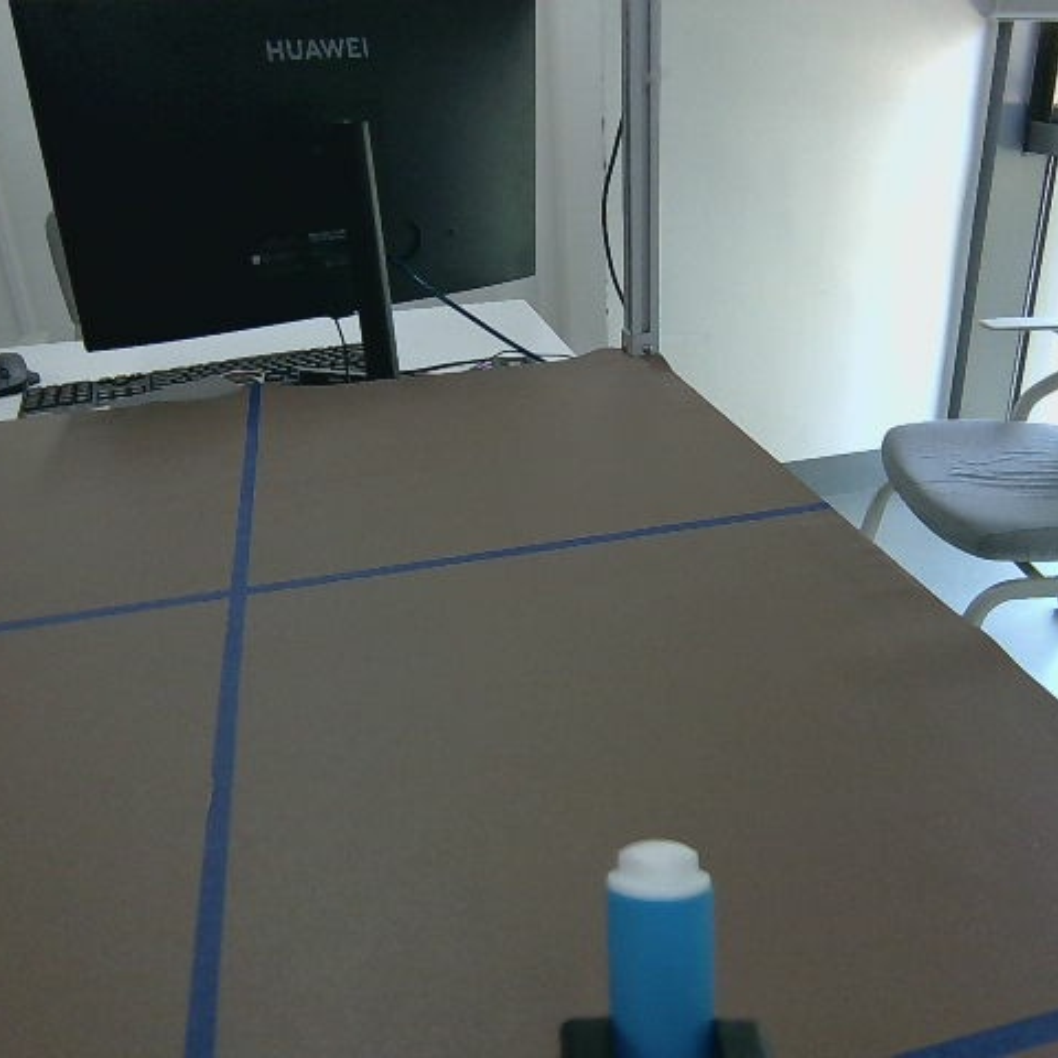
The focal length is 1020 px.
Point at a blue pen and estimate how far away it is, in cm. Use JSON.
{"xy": [660, 937], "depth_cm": 15.0}
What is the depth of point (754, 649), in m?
0.562
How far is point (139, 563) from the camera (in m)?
0.674
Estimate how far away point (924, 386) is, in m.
2.824
